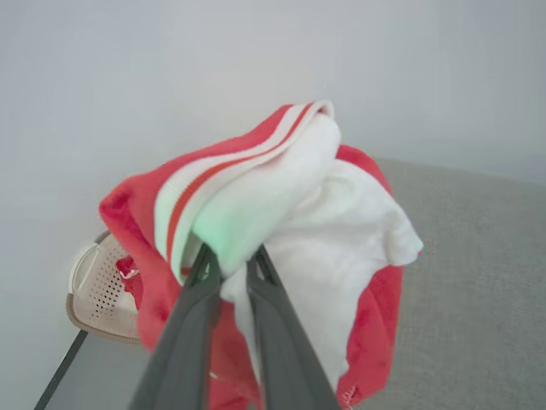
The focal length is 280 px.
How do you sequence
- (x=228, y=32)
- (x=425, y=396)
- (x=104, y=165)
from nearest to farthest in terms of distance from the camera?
1. (x=425, y=396)
2. (x=228, y=32)
3. (x=104, y=165)

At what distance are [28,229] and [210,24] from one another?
46.6 centimetres

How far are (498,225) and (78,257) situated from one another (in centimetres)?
70.2

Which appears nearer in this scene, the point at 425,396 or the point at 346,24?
the point at 425,396

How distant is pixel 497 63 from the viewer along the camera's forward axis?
381 millimetres

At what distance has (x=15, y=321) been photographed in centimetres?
43.8

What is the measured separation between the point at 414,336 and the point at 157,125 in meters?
0.651

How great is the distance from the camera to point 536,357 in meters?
0.257

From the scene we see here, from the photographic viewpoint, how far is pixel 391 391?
25.2 cm

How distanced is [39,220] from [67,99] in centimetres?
22.2

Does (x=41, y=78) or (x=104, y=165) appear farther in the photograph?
(x=104, y=165)

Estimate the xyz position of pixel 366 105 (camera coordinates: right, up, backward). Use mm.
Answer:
(154, 165, -477)

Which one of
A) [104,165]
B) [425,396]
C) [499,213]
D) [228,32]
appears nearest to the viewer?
[425,396]

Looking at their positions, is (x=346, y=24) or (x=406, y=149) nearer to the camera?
(x=346, y=24)

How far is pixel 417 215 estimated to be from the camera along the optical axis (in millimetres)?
351

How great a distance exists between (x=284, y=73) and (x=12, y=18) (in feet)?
1.365

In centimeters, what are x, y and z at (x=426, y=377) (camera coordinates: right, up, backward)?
(13.2, -15.0, -25.6)

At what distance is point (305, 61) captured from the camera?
0.440 metres

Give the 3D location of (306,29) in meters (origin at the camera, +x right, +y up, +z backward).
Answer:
(0.049, 0.253, -0.399)

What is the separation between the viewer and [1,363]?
0.427m

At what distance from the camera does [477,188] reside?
371 mm

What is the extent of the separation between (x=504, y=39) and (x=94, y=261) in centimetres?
78.4

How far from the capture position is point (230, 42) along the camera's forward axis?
1.451 feet
